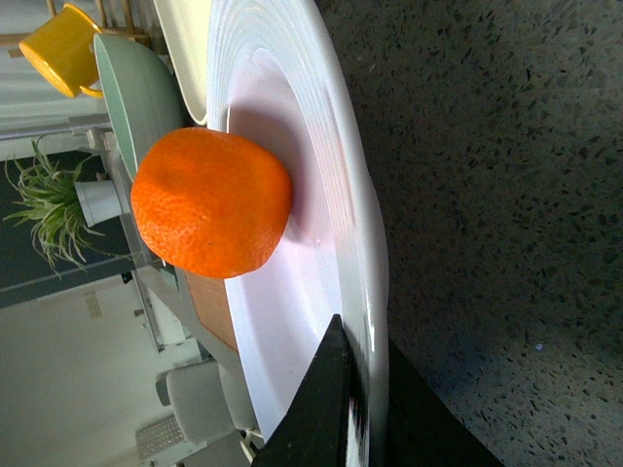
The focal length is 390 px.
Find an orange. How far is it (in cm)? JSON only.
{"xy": [212, 194], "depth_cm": 14.6}
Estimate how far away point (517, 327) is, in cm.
11.4
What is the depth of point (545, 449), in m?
0.118
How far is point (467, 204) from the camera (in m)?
0.116
